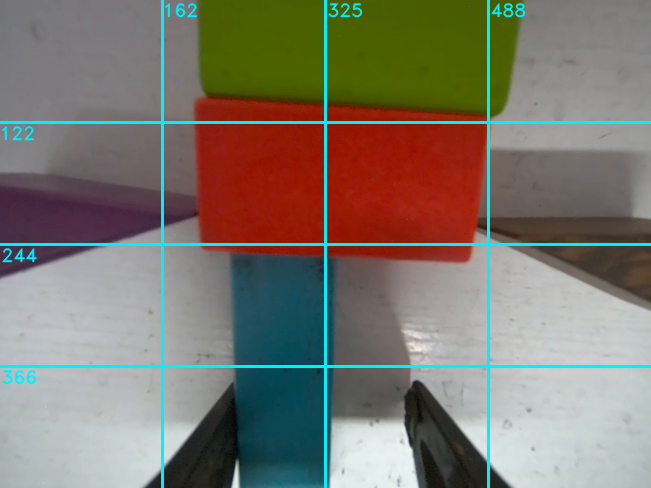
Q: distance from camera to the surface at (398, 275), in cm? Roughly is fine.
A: about 9 cm
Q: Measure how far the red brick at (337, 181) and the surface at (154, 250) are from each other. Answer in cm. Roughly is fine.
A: about 7 cm
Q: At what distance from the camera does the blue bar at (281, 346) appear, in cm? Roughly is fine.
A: about 8 cm
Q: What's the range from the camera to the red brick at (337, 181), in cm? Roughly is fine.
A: about 6 cm
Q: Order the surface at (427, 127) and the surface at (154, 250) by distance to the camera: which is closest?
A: the surface at (427, 127)
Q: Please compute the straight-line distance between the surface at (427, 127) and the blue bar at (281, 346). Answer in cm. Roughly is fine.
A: about 6 cm
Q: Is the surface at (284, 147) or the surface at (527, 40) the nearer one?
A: the surface at (284, 147)
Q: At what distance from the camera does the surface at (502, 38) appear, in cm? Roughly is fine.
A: about 5 cm
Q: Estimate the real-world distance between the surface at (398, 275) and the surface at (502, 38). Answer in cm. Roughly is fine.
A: about 6 cm
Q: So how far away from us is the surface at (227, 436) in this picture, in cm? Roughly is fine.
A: about 8 cm
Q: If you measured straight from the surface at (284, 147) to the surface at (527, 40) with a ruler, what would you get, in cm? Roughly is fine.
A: about 8 cm
